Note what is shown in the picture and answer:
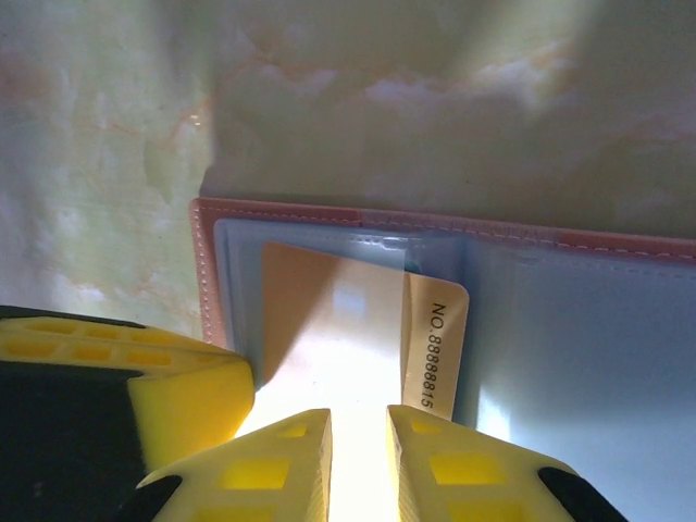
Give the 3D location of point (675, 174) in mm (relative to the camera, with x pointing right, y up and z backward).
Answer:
(56, 15, -72)

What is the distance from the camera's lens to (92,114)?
0.143 m

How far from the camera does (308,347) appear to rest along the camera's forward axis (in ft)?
0.379

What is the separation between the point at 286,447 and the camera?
0.072m

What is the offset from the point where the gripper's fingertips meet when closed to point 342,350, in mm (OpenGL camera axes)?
(-4, 13, -17)

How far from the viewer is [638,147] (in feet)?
0.242

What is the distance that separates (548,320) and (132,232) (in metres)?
0.136

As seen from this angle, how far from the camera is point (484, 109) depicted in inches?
3.31

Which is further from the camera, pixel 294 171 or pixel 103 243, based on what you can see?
pixel 103 243

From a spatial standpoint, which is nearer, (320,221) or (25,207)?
(320,221)

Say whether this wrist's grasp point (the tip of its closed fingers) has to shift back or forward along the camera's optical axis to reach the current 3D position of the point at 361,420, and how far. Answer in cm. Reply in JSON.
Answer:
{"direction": "forward", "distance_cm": 1.9}

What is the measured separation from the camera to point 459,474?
7.2cm

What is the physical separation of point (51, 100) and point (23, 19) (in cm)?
2.7

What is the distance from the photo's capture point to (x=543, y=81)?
0.255 ft

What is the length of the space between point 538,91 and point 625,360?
0.054m

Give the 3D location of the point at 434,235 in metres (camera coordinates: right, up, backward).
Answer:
(0.018, 0.006, -0.094)

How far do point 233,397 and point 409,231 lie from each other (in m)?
0.065

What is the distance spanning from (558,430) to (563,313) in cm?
2.6

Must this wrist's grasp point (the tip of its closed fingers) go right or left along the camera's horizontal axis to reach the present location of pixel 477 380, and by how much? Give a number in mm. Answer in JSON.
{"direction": "right", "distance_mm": 27}

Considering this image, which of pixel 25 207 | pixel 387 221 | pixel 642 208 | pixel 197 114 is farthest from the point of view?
pixel 25 207

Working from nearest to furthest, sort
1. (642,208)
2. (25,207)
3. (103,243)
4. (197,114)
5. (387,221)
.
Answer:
(642,208) → (387,221) → (197,114) → (103,243) → (25,207)

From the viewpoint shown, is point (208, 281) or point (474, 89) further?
point (208, 281)

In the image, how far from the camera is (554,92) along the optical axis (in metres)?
0.078

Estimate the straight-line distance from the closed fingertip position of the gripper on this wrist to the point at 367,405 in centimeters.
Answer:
1.7

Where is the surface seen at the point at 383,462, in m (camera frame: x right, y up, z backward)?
(0.008, -0.052, -0.110)

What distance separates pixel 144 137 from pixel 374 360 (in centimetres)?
10.0

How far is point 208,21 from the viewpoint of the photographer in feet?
0.360
